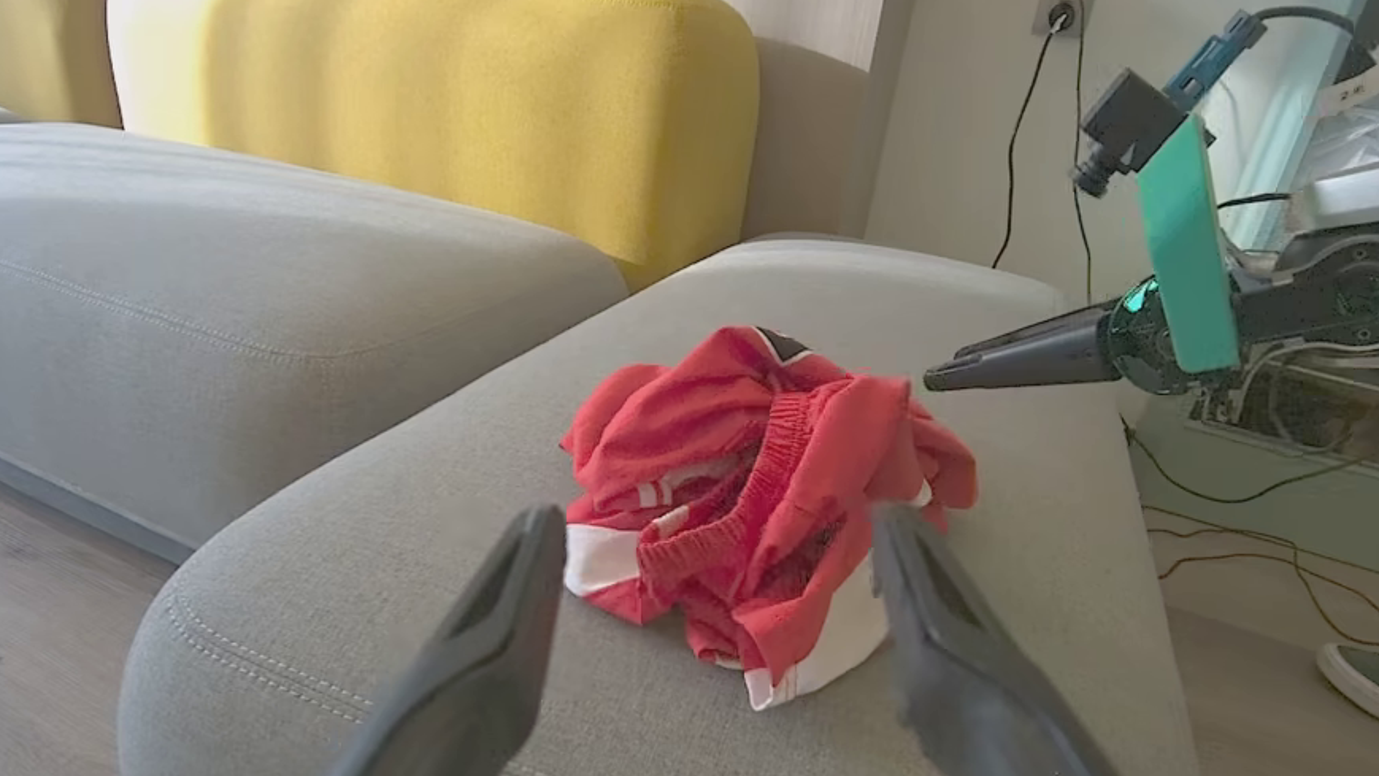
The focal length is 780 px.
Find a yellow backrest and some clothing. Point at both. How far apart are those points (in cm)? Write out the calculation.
Yellow backrest: pixel (443, 80), depth ≈ 110.3 cm
Clothing: pixel (762, 505), depth ≈ 33.8 cm
Difference in the image plane ≈ 68.9 cm
Depth difference = 110.3 − 33.8 = 76.5 cm
Straight-line distance = √(difference in the image plane² + depth difference²) = √(68.9² + 76.5²) = 103.0 cm
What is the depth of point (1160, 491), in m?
1.404
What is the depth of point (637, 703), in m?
0.336
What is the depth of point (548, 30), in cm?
103.4
